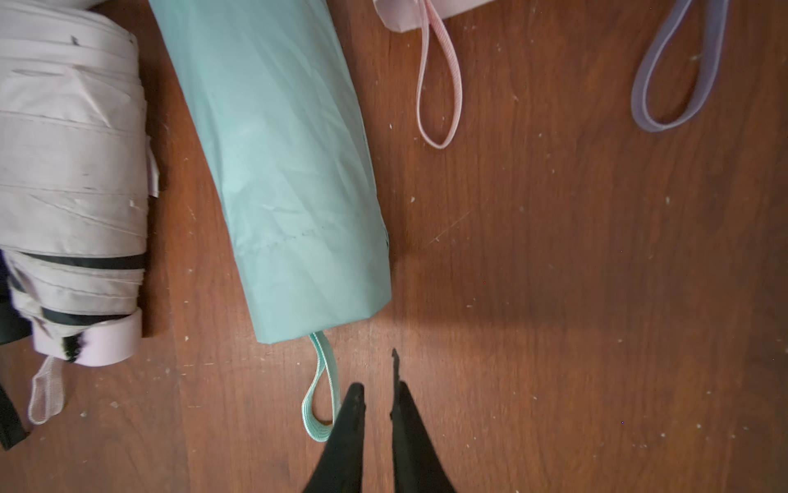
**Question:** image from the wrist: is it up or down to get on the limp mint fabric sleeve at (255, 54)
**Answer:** up

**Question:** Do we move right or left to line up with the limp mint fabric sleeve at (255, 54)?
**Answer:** left

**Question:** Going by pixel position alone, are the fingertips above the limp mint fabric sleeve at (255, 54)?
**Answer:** no

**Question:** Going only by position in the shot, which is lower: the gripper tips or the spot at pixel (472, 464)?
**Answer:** the spot at pixel (472, 464)

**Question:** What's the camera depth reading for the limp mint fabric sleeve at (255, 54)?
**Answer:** 4.3 inches

